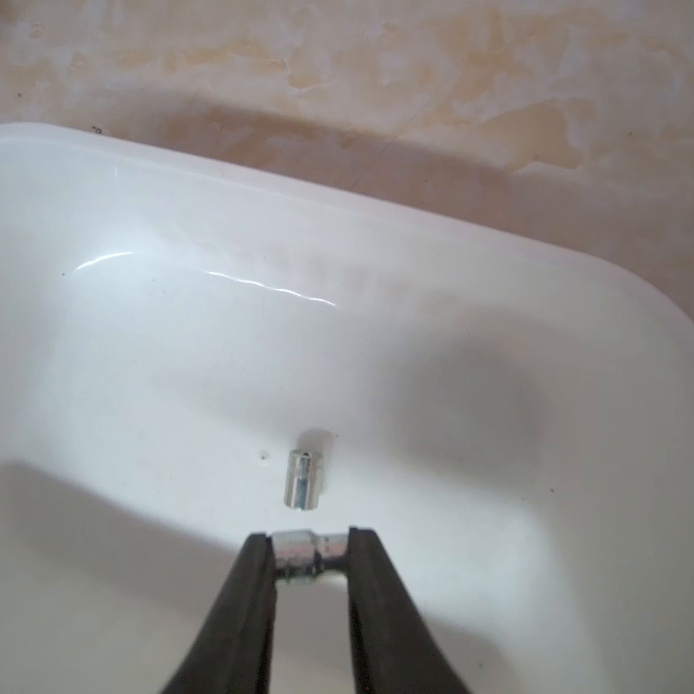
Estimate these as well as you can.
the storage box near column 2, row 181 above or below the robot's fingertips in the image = above
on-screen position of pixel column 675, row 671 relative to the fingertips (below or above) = below
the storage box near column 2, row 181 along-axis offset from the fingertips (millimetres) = 79
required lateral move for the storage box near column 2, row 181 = left
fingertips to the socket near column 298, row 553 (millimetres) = 3 left, 5 up, 1 back
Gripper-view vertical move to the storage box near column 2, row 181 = up
